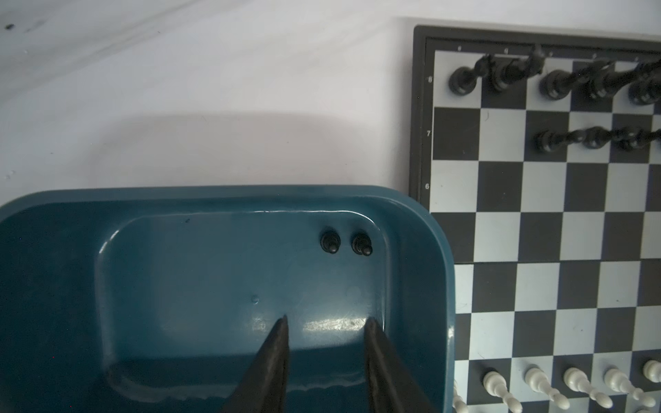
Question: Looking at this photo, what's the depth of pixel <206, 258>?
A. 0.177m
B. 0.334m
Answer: A. 0.177m

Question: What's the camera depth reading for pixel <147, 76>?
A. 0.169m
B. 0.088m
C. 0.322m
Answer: A. 0.169m

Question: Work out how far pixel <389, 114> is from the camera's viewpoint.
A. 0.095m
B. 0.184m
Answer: B. 0.184m

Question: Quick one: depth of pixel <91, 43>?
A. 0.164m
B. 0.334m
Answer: A. 0.164m

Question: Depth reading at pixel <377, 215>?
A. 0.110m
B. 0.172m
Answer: B. 0.172m

